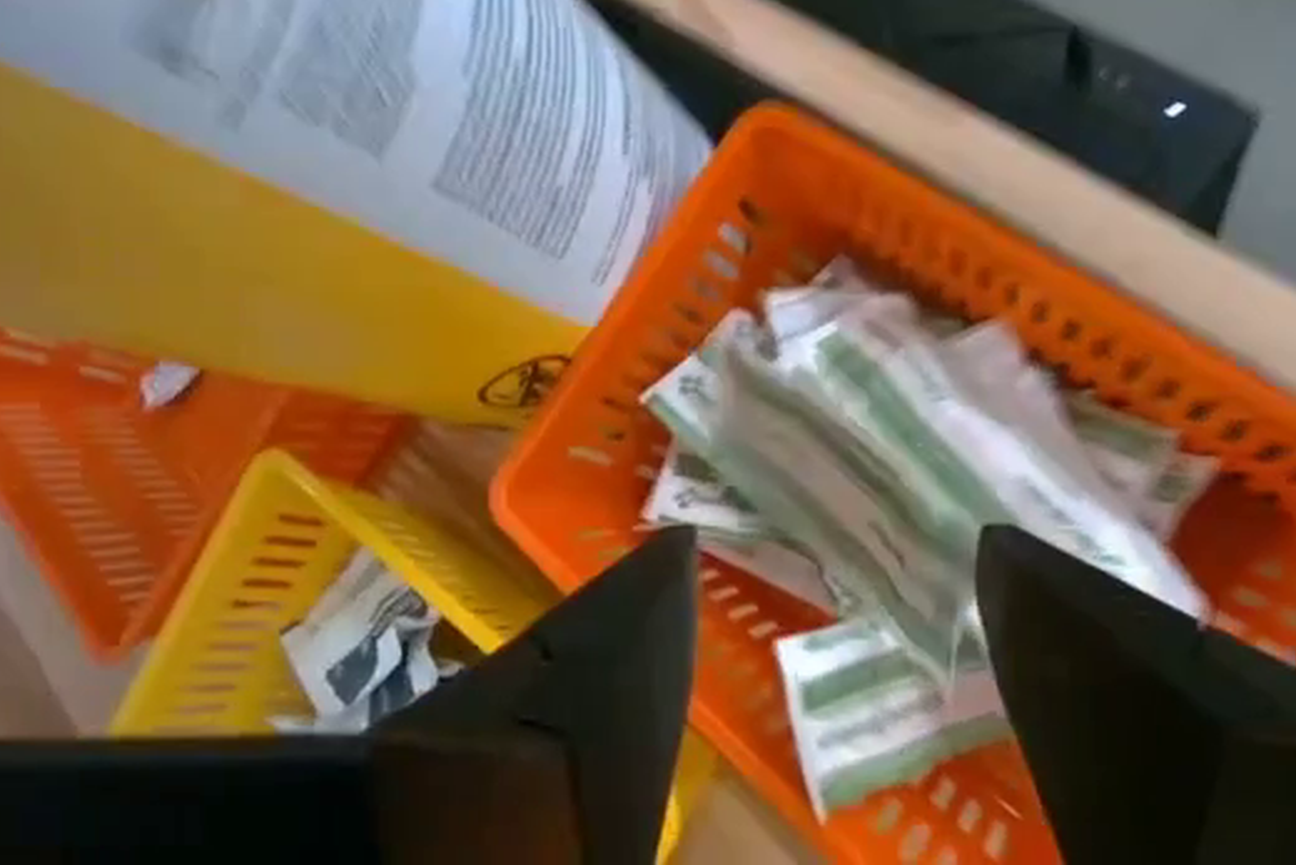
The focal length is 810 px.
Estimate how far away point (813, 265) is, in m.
0.211
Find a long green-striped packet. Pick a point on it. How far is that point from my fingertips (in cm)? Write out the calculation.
Where the fingertips would meet: pixel (850, 553), depth ≈ 10.9 cm
Long green-striped packet: pixel (883, 724), depth ≈ 15.6 cm
Forward = object depth − fingertip depth = 15.6 − 10.9 = 4.7 cm
Right of the fingertips ≈ 1.1 cm
Down from the fingertips ≈ 4.1 cm
Total distance = √(forward² + right² + down²) = √(4.7² + 1.1² + 4.1²) = 6.3 cm
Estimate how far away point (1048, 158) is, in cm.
20.9
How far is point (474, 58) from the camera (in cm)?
13.0
